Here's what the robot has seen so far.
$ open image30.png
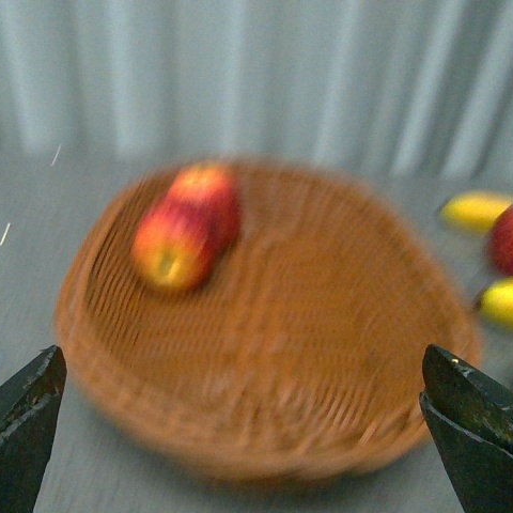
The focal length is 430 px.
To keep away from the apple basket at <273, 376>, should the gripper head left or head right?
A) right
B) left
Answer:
B
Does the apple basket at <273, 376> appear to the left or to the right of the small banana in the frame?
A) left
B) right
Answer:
A
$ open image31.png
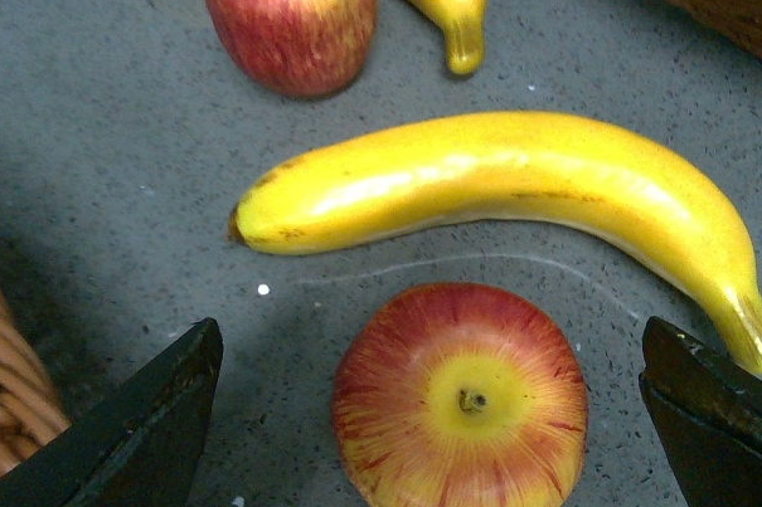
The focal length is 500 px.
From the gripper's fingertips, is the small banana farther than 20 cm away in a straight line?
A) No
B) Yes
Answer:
A
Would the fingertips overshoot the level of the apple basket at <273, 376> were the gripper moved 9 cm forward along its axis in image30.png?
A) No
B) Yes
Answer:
A
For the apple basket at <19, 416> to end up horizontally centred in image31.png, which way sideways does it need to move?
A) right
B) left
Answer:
A
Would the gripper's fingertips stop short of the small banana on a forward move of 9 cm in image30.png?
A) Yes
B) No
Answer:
A
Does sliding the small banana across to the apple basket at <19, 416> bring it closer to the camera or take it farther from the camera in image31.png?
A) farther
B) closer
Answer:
B
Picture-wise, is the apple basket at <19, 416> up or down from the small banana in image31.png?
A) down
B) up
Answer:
A
